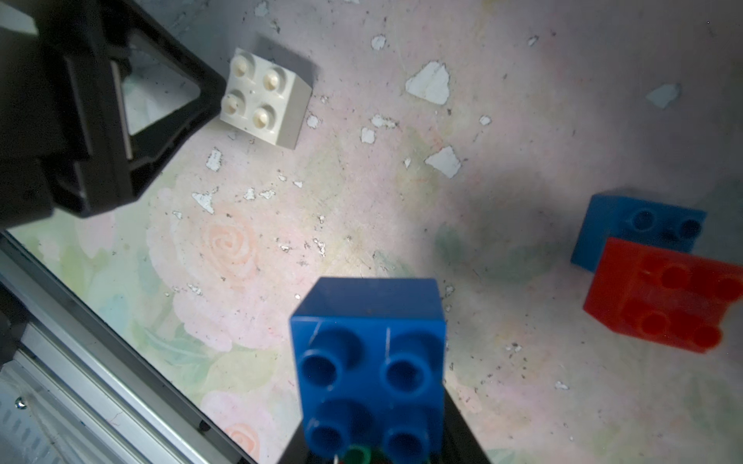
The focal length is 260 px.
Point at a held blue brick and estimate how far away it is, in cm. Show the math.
Location: (368, 361)
Opposite edges: (296, 369), (443, 372)
Span in the image = √((443 - 296)² + (372 - 369)²) = 147 px
Actual span ≈ 3.2 cm
Depth = focal length · actual span / span in the image = 260 · 3.2 / 147 = 5.7 cm
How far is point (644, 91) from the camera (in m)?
0.114
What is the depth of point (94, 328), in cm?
19.9
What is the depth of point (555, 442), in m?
0.147
